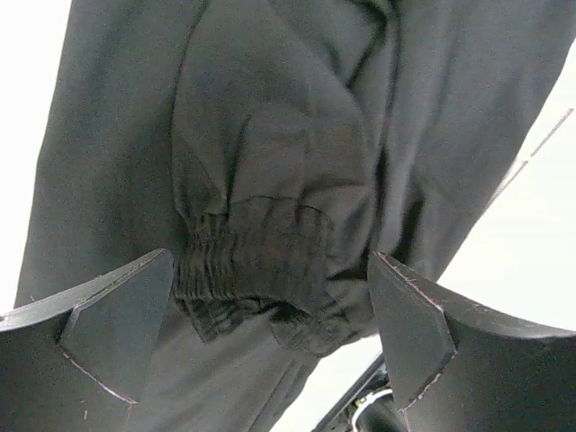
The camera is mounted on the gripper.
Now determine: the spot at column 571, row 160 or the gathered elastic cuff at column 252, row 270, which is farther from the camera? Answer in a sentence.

That's the spot at column 571, row 160.

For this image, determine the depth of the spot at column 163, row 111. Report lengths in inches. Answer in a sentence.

The camera is 6.6 in from the spot at column 163, row 111.

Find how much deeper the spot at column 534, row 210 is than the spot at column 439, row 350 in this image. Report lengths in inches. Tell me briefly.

About 11.2 in further away.

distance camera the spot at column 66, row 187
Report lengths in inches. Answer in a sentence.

It's roughly 6.5 in from the lens.

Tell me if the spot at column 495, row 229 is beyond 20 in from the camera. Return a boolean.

False

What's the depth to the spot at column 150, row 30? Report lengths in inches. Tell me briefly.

Roughly 5.9 in from the viewpoint.

